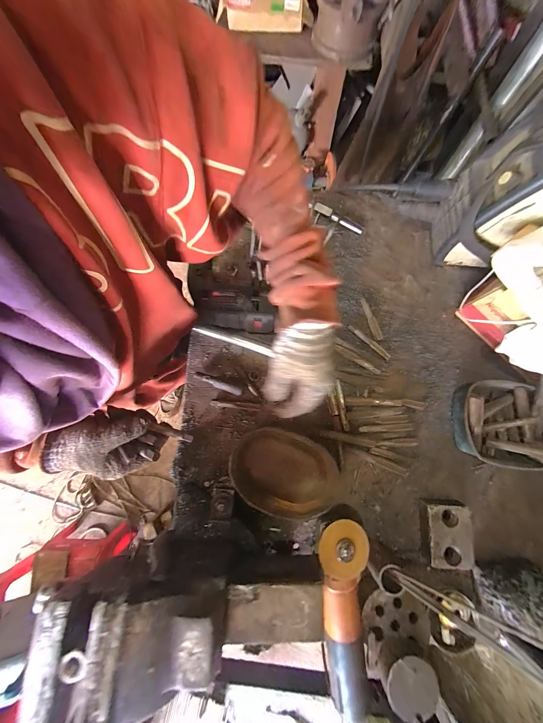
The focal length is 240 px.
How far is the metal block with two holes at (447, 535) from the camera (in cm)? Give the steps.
Opposite edges: (447, 500), (447, 570)
Actual size ~ 12.8 cm
Apparent size = 570 - 500 = 70 px
Depth = focal length * actual size / apparent size = 240 * 12.8 / 70 = 43.9 cm
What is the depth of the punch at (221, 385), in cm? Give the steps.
Opposite edges: (194, 375), (243, 392)
Actual size ~ 10.6 cm
Apparent size = sqrt((243 - 194)**2 + (392 - 375)**2) = 52 px
Depth = focal length * actual size / apparent size = 240 * 10.6 / 52 = 48.9 cm
